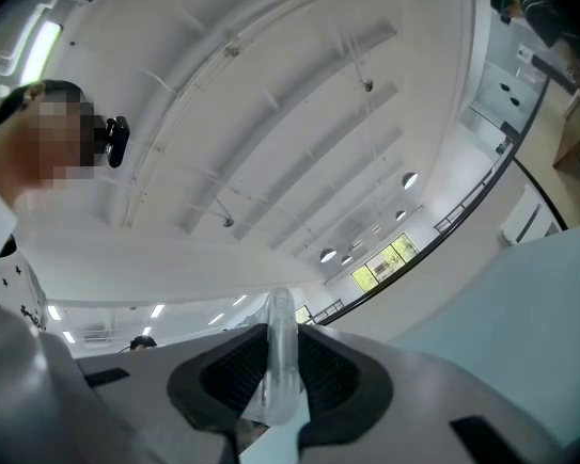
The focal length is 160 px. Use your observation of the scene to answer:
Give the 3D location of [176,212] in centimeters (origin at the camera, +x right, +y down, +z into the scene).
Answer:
(-198.4, -36.2, 247.7)

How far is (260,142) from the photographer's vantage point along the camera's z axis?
230.4 cm

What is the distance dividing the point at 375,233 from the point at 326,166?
3.868 meters

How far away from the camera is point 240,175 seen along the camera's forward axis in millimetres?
2676

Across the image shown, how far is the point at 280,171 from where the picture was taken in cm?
327.2

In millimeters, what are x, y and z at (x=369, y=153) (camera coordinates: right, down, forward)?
(2213, -2234, 4075)

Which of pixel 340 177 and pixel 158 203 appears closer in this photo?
pixel 158 203

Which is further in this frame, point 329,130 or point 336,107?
point 329,130

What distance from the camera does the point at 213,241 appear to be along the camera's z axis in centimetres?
334.7

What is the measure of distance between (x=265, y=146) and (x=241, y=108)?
79.0cm

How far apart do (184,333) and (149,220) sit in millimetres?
4732

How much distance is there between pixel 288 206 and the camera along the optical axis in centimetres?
418.9

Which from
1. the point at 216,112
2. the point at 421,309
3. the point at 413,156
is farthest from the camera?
the point at 413,156

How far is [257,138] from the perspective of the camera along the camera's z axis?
230.6cm

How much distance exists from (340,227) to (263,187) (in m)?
3.772

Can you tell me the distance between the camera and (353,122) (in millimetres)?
3061

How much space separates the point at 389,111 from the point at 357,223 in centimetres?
424.2

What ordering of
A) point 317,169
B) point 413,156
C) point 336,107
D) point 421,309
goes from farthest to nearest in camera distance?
point 413,156, point 317,169, point 336,107, point 421,309

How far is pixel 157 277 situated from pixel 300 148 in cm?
342.9

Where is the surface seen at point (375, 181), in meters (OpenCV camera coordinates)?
(2.859, -1.705, 4.986)

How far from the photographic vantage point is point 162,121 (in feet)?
4.220

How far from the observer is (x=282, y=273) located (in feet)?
16.108
